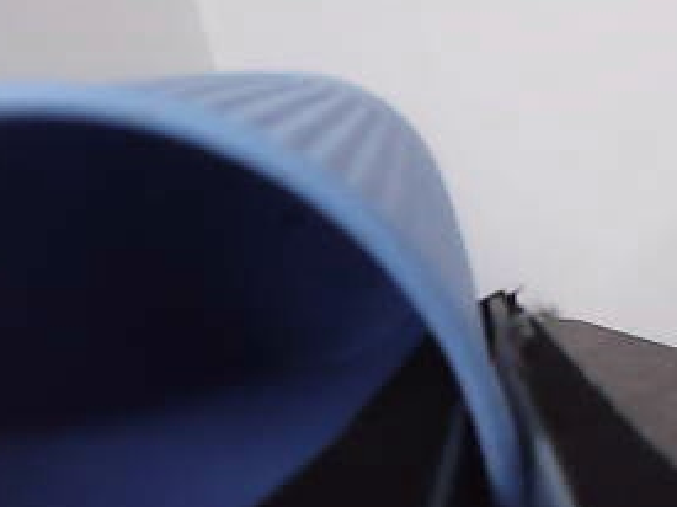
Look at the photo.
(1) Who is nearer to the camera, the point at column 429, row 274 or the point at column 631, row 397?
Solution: the point at column 429, row 274
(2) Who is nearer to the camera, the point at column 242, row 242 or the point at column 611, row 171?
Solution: the point at column 242, row 242
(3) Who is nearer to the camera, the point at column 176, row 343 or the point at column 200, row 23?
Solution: the point at column 176, row 343
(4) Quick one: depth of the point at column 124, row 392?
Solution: 18.3 cm
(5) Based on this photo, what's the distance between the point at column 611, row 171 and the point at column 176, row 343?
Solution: 88.5 cm
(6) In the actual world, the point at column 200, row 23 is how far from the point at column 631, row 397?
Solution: 75.3 cm
